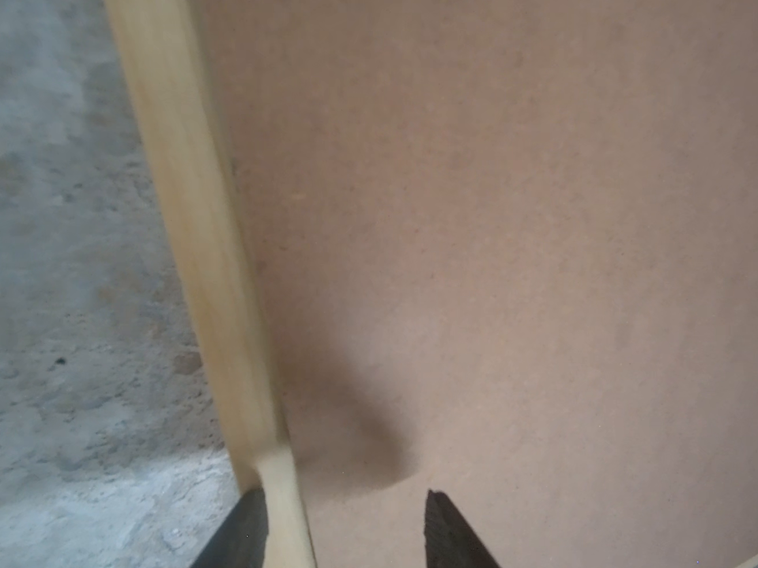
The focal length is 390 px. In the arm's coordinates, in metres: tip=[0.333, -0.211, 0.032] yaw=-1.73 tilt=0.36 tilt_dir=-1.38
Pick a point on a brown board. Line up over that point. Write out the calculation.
Brown board: pixel (574, 137)
Going straight down, the gripper lands at: (322, 454)
Gap right in the picture ~ 0.065 m
Gap up in the picture ~ 0.080 m
Picture right, in the arm's axes = (cos(yaw), sin(yaw)) = (cos(-1.73), sin(-1.73)) = (-0.159, -0.987)
Picture up, in the arm's axes = (-sin(yaw), cos(yaw)) = (0.987, -0.159)
Move = gap right * picture right + gap up * picture up = 0.065 * (-0.159, -0.987) + 0.080 * (0.987, -0.159) = (0.069, -0.077) m
Goal = tip + move = (0.333, -0.211) + (0.069, -0.077) = (0.402, -0.288) m
Distance to move = sqrt(0.069**2 + (-0.077)**2) = 0.103 m
Lined up already (within 0.02 m)? 0.103 >= 0.02, so no
